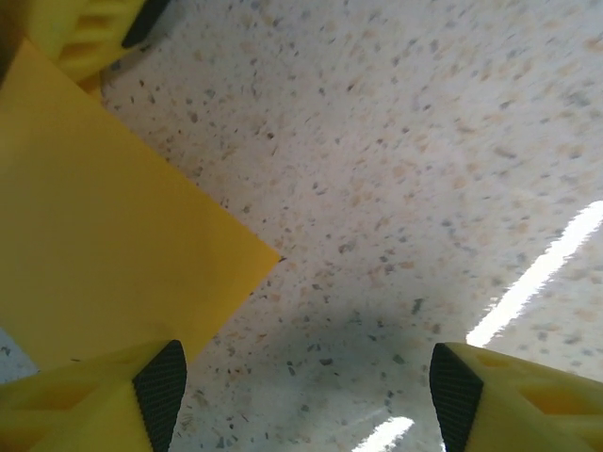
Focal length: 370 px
**Question:** what is distance of the surface at x=529, y=371 to the camera
(in inches) Answer in a sentence.
**Answer:** The estimated depth of the surface at x=529, y=371 from the camera is 2.9 inches.

**Question:** Camera-to-surface at x=100, y=330 range (inches)? Answer in a sentence.
**Answer:** The surface at x=100, y=330 lies at roughly 4.6 inches from the camera.

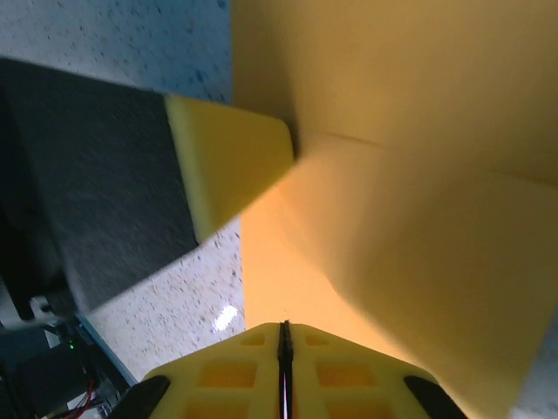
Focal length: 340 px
**Question:** what is distance of the surface at x=509, y=230 to the camera
(in inches) Answer in a sentence.
**Answer:** The estimated depth of the surface at x=509, y=230 from the camera is 2.8 inches.

**Question:** Camera-to-surface at x=195, y=319 range (inches)? Answer in a sentence.
**Answer:** The surface at x=195, y=319 lies at roughly 7.3 inches from the camera.

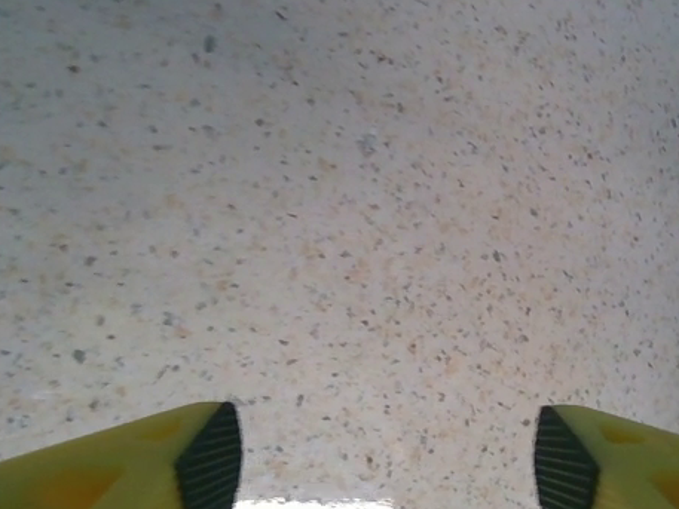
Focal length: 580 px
**Question:** what is distance of the surface at x=311, y=315 to the camera
(in inches) Answer in a sentence.
**Answer:** The estimated depth of the surface at x=311, y=315 from the camera is 8.2 inches.

**Question:** Camera-to-surface at x=578, y=490 range (inches)? Answer in a sentence.
**Answer:** The surface at x=578, y=490 lies at roughly 3.2 inches from the camera.

